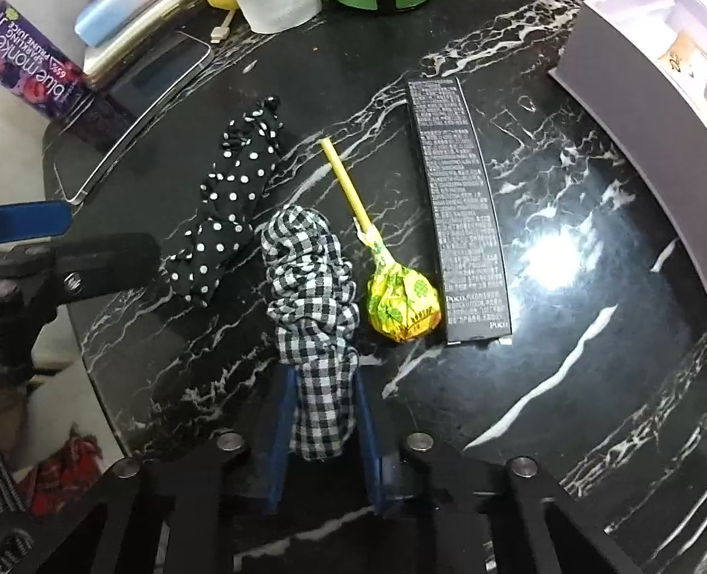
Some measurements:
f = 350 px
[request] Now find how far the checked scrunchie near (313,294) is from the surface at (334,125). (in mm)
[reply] About 90 mm
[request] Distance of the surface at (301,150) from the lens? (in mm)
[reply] About 156 mm
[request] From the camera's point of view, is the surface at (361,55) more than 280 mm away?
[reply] Nope
